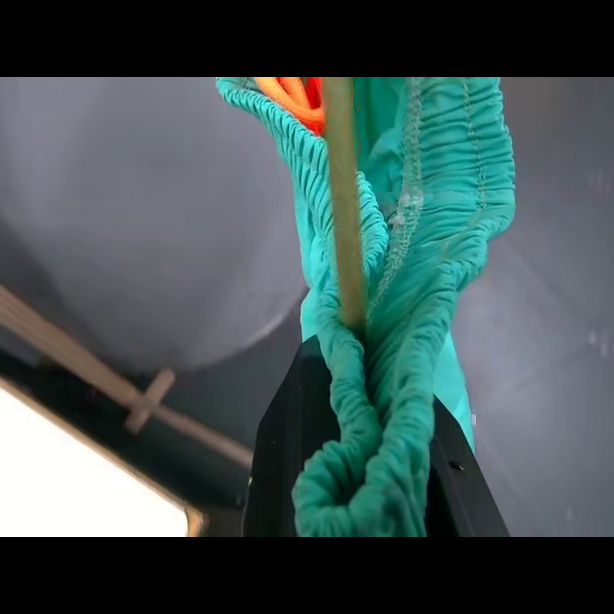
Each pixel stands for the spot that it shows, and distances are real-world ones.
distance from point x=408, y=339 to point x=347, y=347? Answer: 1.1cm
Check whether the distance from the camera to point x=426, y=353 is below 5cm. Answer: no
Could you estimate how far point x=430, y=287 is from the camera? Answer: 7.4cm
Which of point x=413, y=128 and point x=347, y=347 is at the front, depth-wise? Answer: point x=347, y=347
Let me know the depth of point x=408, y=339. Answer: 6.5cm
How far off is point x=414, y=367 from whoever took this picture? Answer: 6.2cm
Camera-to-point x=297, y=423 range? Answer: 6.2cm
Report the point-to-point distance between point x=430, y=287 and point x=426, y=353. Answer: 1.6cm
